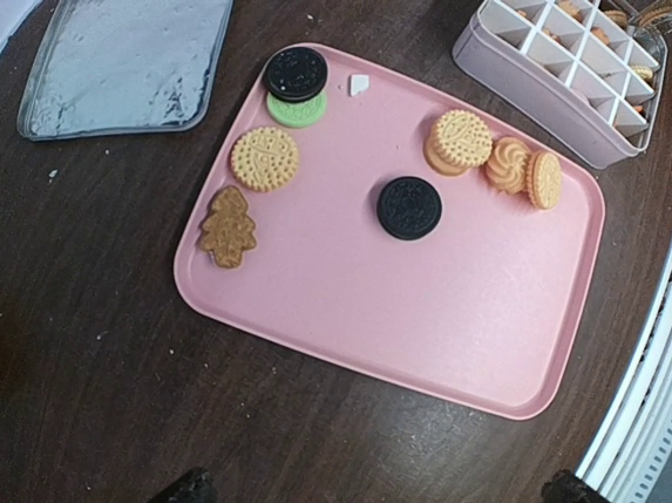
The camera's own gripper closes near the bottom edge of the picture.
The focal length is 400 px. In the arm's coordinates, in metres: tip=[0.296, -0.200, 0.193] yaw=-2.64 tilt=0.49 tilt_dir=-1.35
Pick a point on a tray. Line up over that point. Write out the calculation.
Tray: pixel (461, 315)
Spot straight below the gripper: (341, 380)
Error right in the picture ~ 0.089 m
Error up in the picture ~ 0.046 m
Picture right, in the arm's axes = (cos(yaw), sin(yaw)) = (cos(-2.64), sin(-2.64)) = (-0.877, -0.481)
Picture up, in the arm's axes = (-sin(yaw), cos(yaw)) = (0.481, -0.877)
Move = error right * picture right + error up * picture up = 0.089 * (-0.877, -0.481) + 0.046 * (0.481, -0.877) = (-0.056, -0.083) m
Goal = tip + move = (0.296, -0.200) + (-0.056, -0.083) = (0.240, -0.283) m
Length of the move = sqrt((-0.056)**2 + (-0.083)**2) = 0.100 m
Lined up before the move (within 0.02 m)? 0.100 >= 0.02, so no
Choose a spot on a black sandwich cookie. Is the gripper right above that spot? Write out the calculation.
Black sandwich cookie: pixel (408, 205)
Spot straight below the gripper: (341, 380)
Error right in the picture ~ 0.045 m
Error up in the picture ~ 0.124 m
Picture right, in the arm's axes = (cos(yaw), sin(yaw)) = (cos(-2.64), sin(-2.64)) = (-0.877, -0.481)
Picture up, in the arm's axes = (-sin(yaw), cos(yaw)) = (0.481, -0.877)
Move = error right * picture right + error up * picture up = 0.045 * (-0.877, -0.481) + 0.124 * (0.481, -0.877) = (0.020, -0.130) m
Goal = tip + move = (0.296, -0.200) + (0.020, -0.130) = (0.316, -0.330) m
Length of the move = sqrt(0.020**2 + (-0.130)**2) = 0.132 m
Lined up (within 0.02 m)? 0.132 >= 0.02, so no
